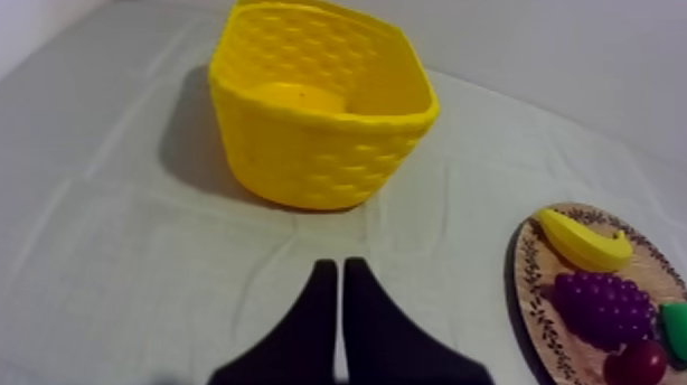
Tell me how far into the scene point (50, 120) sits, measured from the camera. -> 38.9 centimetres
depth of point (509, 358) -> 31.9 centimetres
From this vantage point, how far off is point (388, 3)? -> 64.5 centimetres
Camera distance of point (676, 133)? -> 71.6 centimetres
